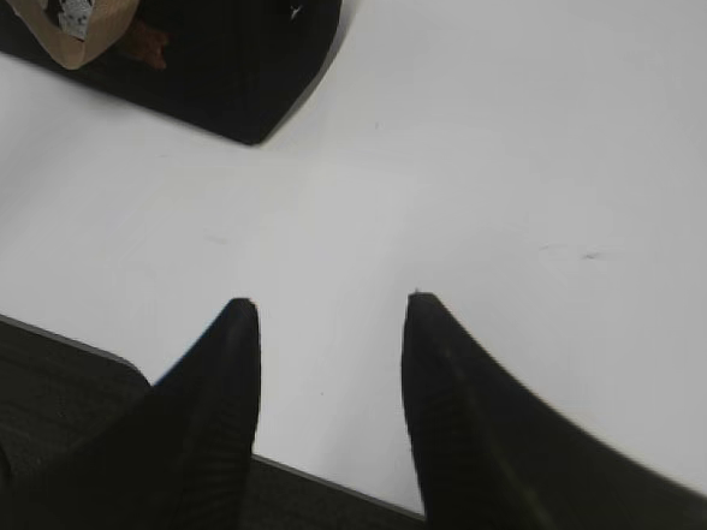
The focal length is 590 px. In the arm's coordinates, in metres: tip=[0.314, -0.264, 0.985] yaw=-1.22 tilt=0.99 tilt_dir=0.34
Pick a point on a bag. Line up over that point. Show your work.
Bag: at (230, 37)
Where the gripper would land: (321, 491)
Error right in the picture ≈ -0.054 m
Error up in the picture ≈ 0.239 m
Picture right, in the arm's axes = (cos(yaw), sin(yaw)) = (cos(-1.22), sin(-1.22)) = (0.344, -0.939)
Picture up, in the arm's axes = (-sin(yaw), cos(yaw)) = (0.939, 0.344)
Move = error right × picture right + error up × picture up = -0.054 × (0.344, -0.939) + 0.239 × (0.939, 0.344) = (0.206, 0.133) m
New position = tip + move = (0.314, -0.264) + (0.206, 0.133) = (0.520, -0.131) m
Distance to move = √(0.206² + 0.133²) = 0.245 m
Already lined up (within 0.02 m)? 0.245 ≥ 0.02, so no
